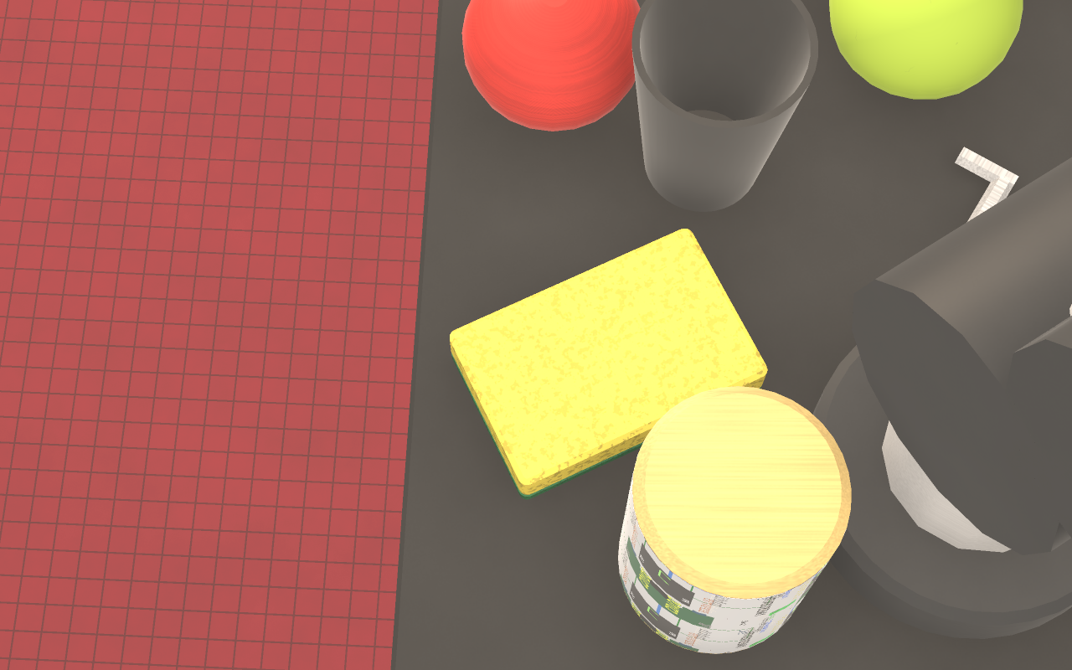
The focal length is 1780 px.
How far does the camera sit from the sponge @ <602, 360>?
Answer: Approximately 70.3cm.
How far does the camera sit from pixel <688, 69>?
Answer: Approximately 73.6cm.
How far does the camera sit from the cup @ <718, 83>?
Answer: Approximately 74.6cm.
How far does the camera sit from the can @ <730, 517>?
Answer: Approximately 59.3cm.
